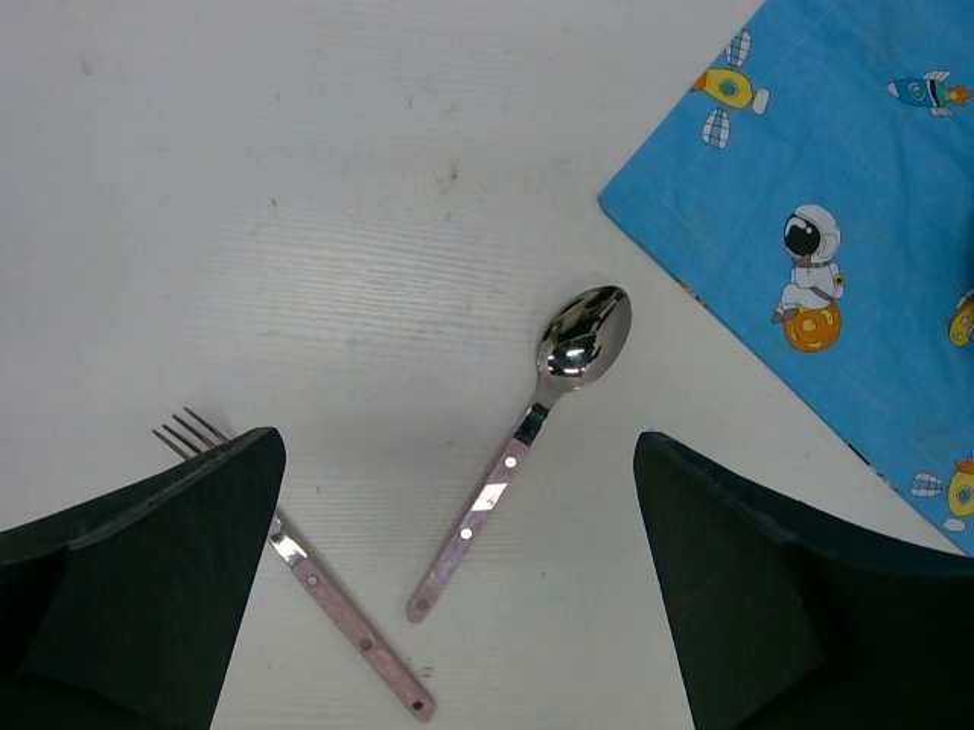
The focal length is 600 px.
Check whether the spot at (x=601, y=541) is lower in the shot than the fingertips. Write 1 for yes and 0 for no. 1.
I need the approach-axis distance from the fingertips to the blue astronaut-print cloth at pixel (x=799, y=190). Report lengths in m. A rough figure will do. The blue astronaut-print cloth lies ahead of the gripper tips, along the gripper axis, by 0.22 m.
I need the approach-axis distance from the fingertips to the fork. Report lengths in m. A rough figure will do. The fork lies ahead of the gripper tips, along the gripper axis, by 0.09 m.
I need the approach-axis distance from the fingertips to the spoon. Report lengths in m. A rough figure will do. The spoon lies ahead of the gripper tips, along the gripper axis, by 0.13 m.
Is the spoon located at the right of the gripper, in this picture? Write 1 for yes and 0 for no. 1
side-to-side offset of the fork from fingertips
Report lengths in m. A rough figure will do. The side-to-side move that centers the gripper on the fork is 0.14 m to the left.
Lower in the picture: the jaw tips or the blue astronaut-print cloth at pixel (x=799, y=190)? In the picture, the jaw tips appear lower than the blue astronaut-print cloth at pixel (x=799, y=190).
